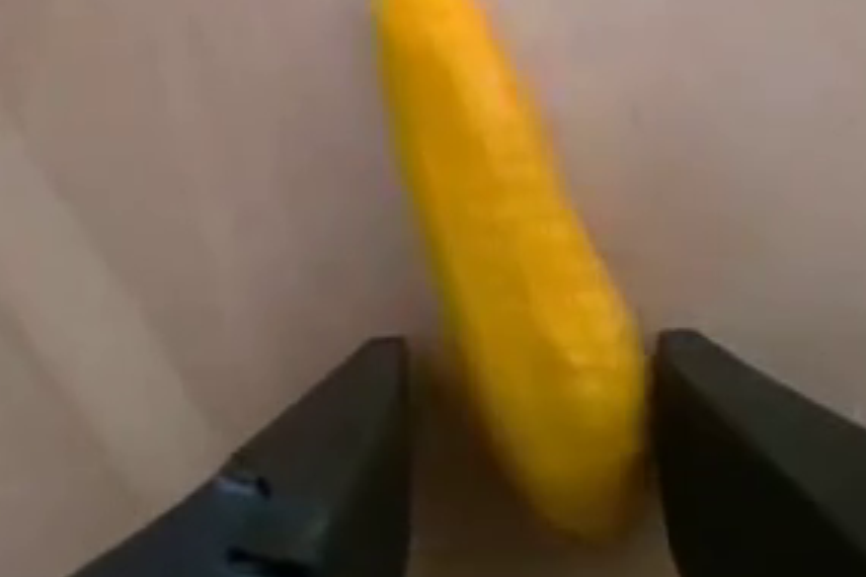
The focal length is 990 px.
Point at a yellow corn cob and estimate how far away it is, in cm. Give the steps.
Position in the image: (499, 283)
Edges: (433, 271), (573, 206)
Apparent size = sqrt((573 - 433)**2 + (271 - 206)**2) = 154 px
Real size ~ 1.6 cm
Distance = focal length * real size / apparent size = 990 * 1.6 / 154 = 10.3 cm
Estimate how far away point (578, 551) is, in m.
0.109
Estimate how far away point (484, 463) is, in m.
0.111
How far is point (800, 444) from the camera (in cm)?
7.8
